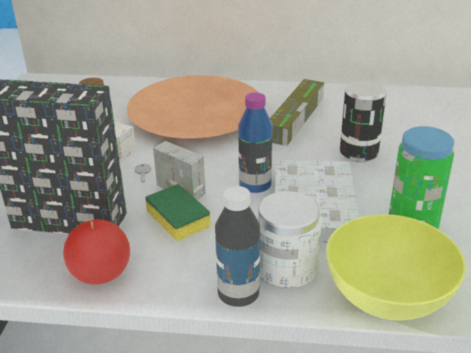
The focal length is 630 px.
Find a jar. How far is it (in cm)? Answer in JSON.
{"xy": [422, 174], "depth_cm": 81.2}
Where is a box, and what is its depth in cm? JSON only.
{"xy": [296, 110], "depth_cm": 112.6}
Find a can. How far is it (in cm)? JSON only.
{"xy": [362, 120], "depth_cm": 100.0}
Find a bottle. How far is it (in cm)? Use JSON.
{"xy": [238, 249], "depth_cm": 72.5}
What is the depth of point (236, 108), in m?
1.204
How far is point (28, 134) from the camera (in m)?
0.813
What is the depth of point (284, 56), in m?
1.330
